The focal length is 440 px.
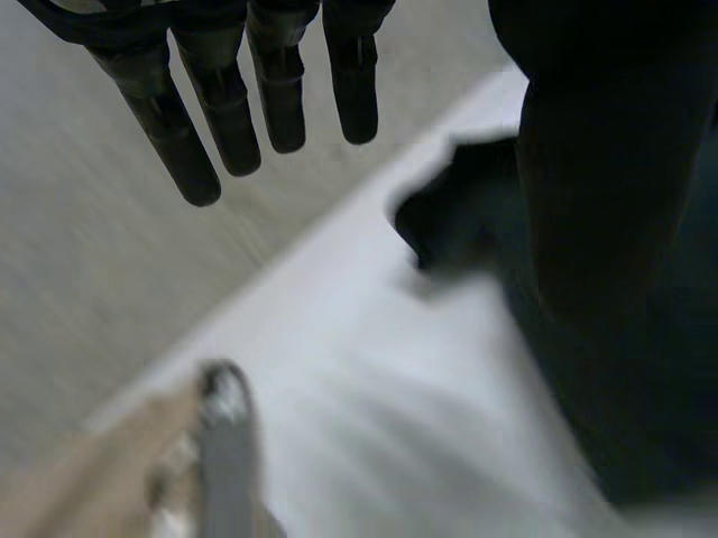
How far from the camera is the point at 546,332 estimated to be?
0.947 ft

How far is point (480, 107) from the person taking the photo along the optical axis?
2.802 feet

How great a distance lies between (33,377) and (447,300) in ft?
1.62

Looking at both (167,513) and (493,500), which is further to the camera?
(167,513)

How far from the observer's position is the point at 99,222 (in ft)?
1.80

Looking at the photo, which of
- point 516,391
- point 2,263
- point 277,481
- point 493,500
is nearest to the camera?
point 493,500

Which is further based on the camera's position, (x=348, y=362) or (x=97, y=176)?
(x=97, y=176)

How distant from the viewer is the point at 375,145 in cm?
75.2

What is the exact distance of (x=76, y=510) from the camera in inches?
12.98

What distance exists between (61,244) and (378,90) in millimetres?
530

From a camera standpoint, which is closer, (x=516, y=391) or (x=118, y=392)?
(x=516, y=391)

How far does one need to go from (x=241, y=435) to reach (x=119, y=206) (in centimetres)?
35.9

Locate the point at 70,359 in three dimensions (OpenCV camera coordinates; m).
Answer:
(-0.357, 0.107, 0.538)

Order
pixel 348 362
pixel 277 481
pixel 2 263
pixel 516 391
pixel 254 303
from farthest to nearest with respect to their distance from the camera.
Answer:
pixel 254 303, pixel 2 263, pixel 348 362, pixel 277 481, pixel 516 391

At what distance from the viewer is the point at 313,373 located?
1.329ft

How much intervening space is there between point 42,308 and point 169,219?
0.18 meters

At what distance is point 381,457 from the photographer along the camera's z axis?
0.906 feet

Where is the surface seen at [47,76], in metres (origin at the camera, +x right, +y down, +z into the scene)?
(-0.367, -0.231, 0.513)

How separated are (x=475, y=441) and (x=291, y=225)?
0.49m

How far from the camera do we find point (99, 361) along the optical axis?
1.819 feet

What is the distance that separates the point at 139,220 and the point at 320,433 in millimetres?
401

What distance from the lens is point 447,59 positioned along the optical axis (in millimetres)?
825

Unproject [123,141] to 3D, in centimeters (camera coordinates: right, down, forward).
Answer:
(-30.1, -16.7, 55.7)
